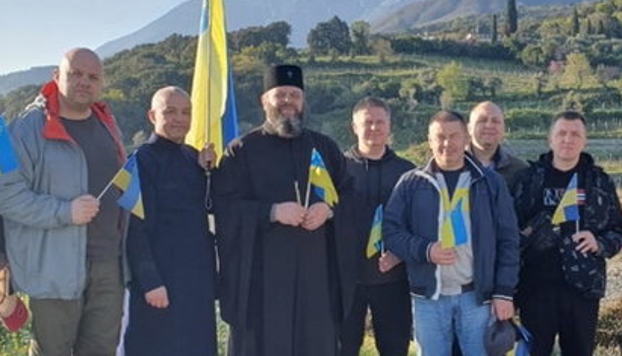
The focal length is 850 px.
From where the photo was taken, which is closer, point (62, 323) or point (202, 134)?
point (62, 323)

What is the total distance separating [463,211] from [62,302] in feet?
7.47

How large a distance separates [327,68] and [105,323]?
191 feet

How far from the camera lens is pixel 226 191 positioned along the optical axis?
495cm

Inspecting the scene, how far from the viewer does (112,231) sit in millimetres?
4714

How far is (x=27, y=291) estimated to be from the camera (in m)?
4.44

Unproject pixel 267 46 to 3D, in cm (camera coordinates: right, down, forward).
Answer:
(-331, -991, 6369)

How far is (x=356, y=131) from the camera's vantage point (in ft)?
18.3

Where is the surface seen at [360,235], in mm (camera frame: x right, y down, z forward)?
(308, 356, 5273)

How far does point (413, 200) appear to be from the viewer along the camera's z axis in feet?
16.3

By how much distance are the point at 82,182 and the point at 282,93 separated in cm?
126

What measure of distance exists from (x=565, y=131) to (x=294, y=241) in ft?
5.66

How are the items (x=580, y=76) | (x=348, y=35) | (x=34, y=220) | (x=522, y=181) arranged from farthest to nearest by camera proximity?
(x=348, y=35) → (x=580, y=76) → (x=522, y=181) → (x=34, y=220)

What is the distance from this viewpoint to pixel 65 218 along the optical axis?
433 cm

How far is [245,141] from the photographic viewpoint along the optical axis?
16.4 feet

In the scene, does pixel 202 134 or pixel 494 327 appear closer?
pixel 494 327

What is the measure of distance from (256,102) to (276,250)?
139ft

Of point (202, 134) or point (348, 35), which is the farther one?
point (348, 35)

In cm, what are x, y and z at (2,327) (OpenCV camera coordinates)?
(-320, 155, 870)

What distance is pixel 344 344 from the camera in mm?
5499

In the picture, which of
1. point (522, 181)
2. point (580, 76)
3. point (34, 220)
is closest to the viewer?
point (34, 220)

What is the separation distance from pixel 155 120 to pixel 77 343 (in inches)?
52.6

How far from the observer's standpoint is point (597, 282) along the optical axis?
16.2 ft
